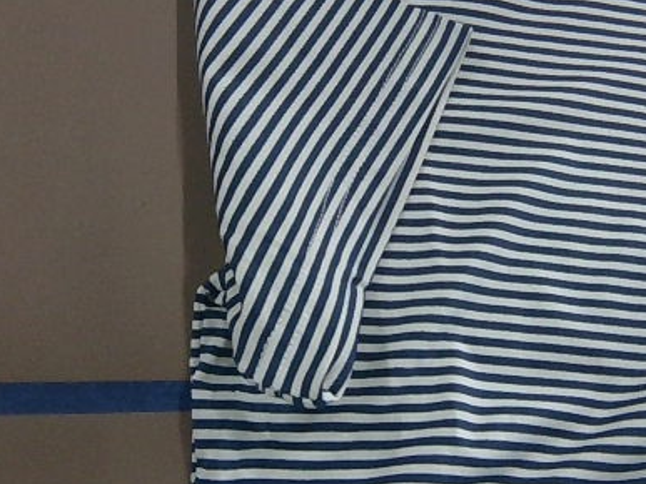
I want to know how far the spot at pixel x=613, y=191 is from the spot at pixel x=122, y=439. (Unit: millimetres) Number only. 204
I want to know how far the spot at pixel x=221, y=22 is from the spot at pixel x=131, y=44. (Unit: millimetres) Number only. 36
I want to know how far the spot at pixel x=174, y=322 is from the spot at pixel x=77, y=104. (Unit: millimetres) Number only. 87
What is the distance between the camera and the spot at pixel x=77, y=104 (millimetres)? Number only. 283
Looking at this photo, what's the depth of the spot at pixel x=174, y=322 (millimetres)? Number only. 266
